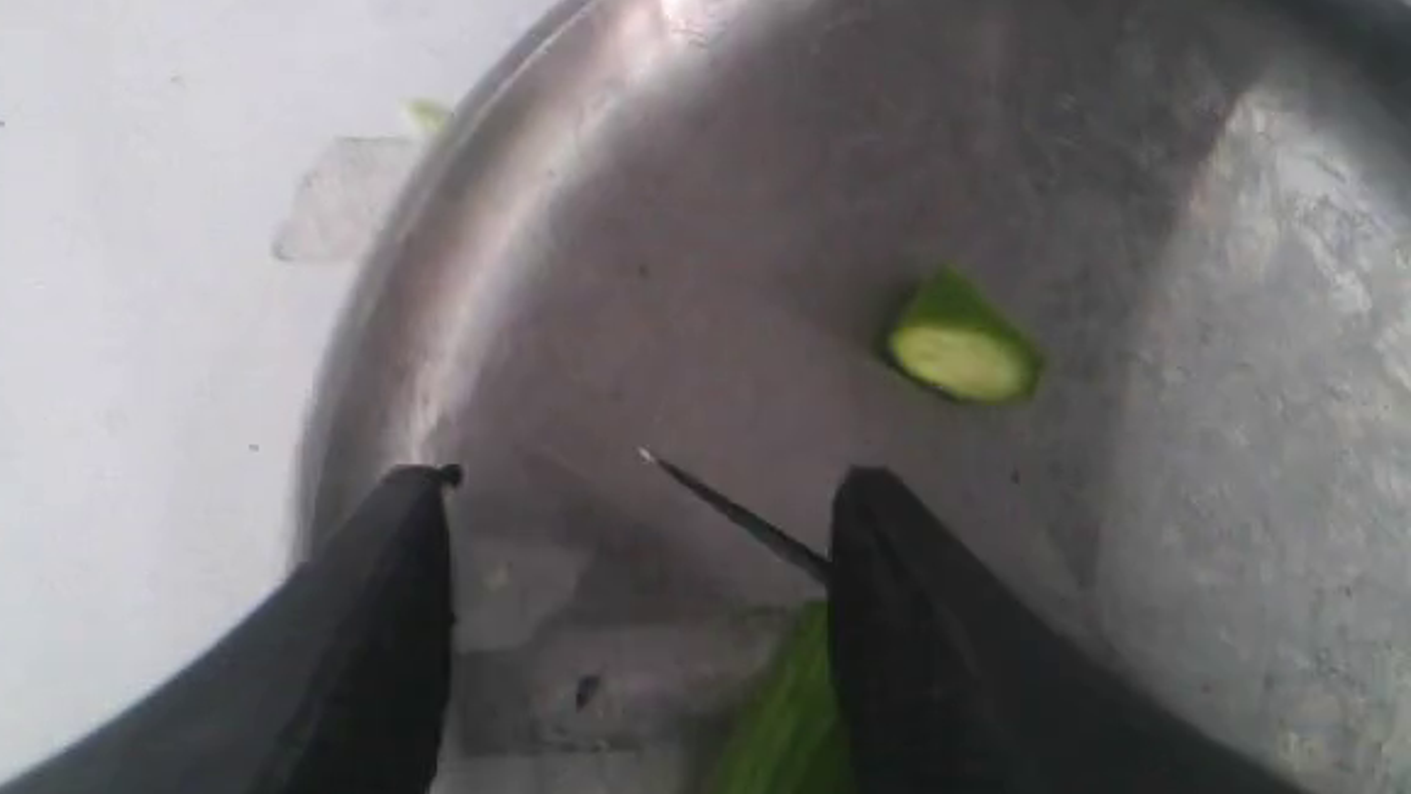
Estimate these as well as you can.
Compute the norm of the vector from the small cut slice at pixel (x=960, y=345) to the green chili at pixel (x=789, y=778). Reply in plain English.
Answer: About 6.9 cm, straight-line.
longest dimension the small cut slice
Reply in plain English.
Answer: About 2.4 cm.
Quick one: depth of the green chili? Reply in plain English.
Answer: Maybe 16.7 cm.
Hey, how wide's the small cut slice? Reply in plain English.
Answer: 1.6 cm wide.
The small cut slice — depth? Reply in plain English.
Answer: That's 19.0 cm.
